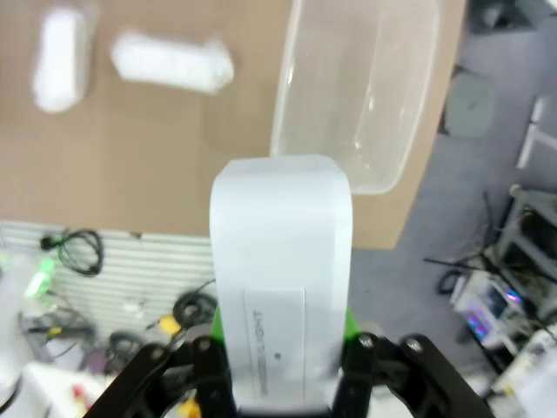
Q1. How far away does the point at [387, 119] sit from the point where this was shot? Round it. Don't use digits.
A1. Fifty centimetres

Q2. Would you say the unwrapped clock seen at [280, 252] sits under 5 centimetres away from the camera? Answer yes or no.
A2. No

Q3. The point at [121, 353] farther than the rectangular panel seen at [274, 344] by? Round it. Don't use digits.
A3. Eighty-one centimetres

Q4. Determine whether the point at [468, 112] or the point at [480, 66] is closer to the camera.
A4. The point at [468, 112]

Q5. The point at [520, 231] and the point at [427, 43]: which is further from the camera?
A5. The point at [520, 231]

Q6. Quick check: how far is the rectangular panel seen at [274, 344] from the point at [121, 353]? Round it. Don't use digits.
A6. One hundred six centimetres

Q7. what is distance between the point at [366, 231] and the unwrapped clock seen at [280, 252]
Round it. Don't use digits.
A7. Fifty-nine centimetres

